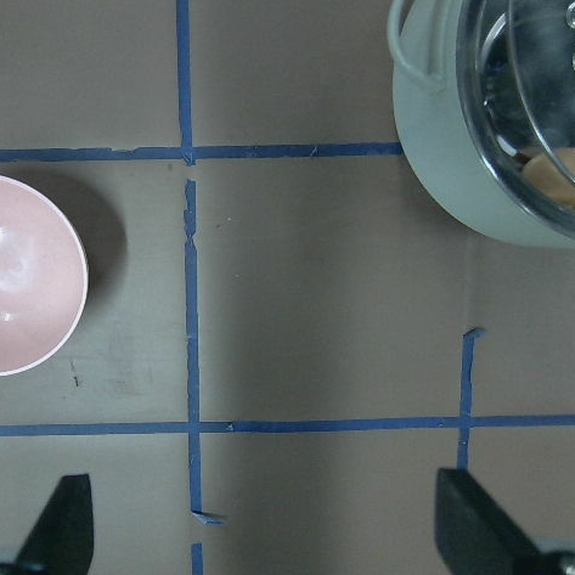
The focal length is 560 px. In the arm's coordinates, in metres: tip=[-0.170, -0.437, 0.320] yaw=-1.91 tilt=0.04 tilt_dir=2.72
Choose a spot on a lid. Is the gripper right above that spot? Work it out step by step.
Lid: pixel (554, 27)
Going straight down, the gripper lands at: (231, 298)
Error right in the image ≈ 0.236 m
Error up in the image ≈ 0.204 m
Image right, in the arm's axes = (cos(yaw), sin(yaw)) = (cos(-1.91), sin(-1.91)) = (-0.333, -0.943)
Image up, in the arm's axes = (-sin(yaw), cos(yaw)) = (0.943, -0.333)
Move = error right × image right + error up × image up = 0.236 × (-0.333, -0.943) + 0.204 × (0.943, -0.333) = (0.114, -0.290) m
Goal = tip + move = (-0.170, -0.437) + (0.114, -0.290) = (-0.056, -0.727) m
Length of the move = √(0.114² + (-0.290)²) = 0.312 m
Lined up (within 0.02 m)? 0.312 ≥ 0.02, so no
